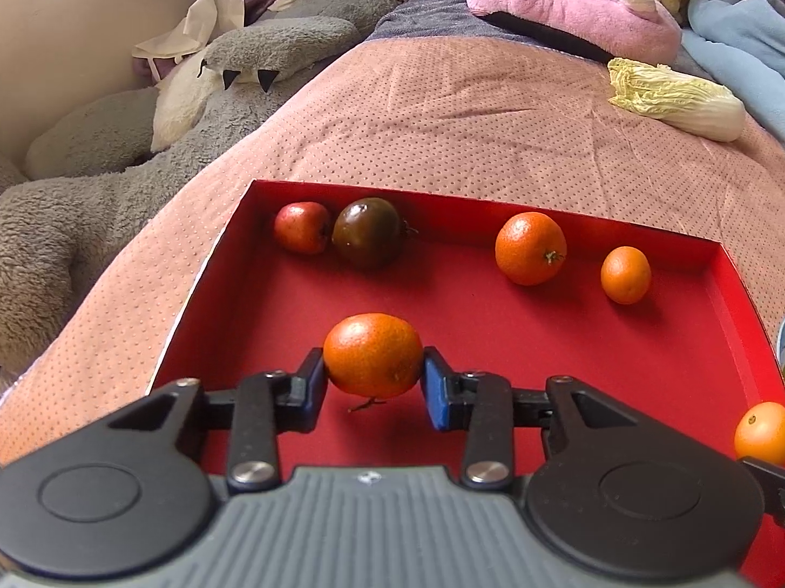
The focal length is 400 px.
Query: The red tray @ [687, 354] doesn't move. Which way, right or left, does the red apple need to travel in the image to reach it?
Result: right
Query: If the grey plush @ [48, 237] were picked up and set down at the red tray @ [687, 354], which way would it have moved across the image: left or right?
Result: right
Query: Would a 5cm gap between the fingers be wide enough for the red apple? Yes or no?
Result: Yes.
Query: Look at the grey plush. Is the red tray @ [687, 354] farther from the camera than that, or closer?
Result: closer
